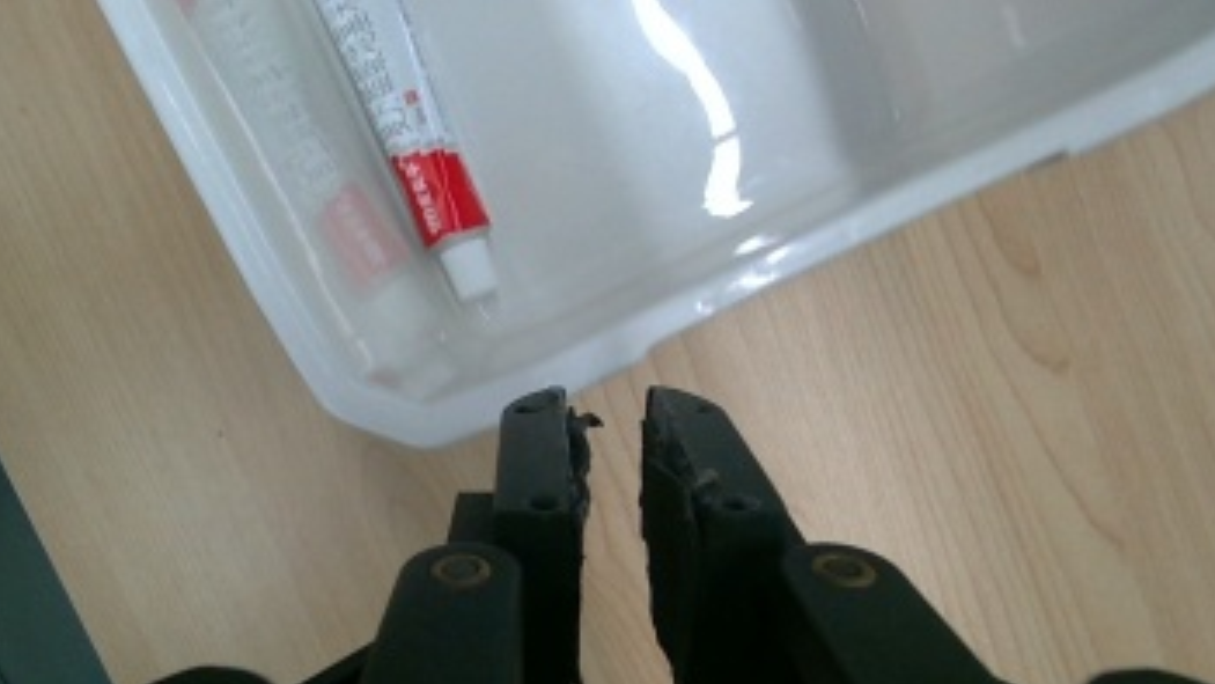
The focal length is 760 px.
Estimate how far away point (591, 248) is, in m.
0.242
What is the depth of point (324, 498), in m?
0.261
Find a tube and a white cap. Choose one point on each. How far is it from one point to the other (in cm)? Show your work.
Tube: pixel (442, 227), depth: about 22.6 cm
White cap: pixel (470, 265), depth: about 23.5 cm
Offset in the image plane: about 1.2 cm
Depth offset = 23.5 - 22.6 = 0.9 cm
Total distance = sqrt(offset in the image plane^2 + depth offset^2) = sqrt(1.2^2 + 0.9^2) = 1.5 cm
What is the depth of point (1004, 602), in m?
0.257
